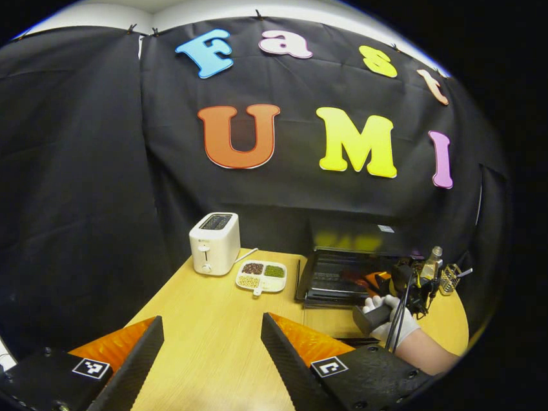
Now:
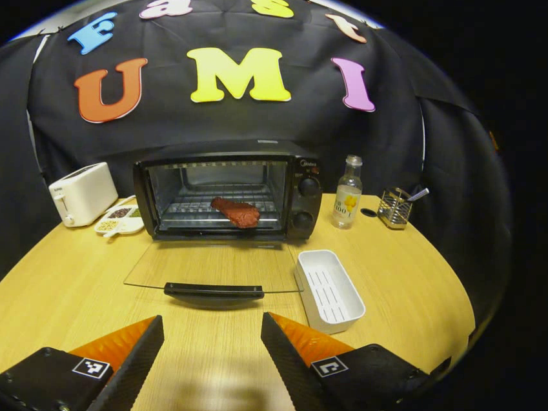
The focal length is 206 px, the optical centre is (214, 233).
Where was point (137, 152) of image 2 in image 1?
[262, 207]
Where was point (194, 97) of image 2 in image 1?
[322, 163]
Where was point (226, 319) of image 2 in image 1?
hidden
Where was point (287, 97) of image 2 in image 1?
[394, 174]
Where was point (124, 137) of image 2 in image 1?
[251, 189]
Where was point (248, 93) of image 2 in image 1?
[366, 166]
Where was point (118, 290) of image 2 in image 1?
hidden
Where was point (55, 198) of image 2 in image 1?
[197, 248]
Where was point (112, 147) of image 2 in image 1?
[238, 196]
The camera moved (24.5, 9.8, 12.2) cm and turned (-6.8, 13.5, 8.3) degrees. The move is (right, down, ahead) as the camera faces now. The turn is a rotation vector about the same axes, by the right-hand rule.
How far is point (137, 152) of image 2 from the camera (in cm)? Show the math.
Match in image 1: (262, 207)
Lens distortion: too large to triangulate
Depth by eye ≈ 60.6 cm
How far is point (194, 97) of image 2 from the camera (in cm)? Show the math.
Match in image 1: (322, 163)
Lens distortion: too large to triangulate
Depth by eye ≈ 51.5 cm
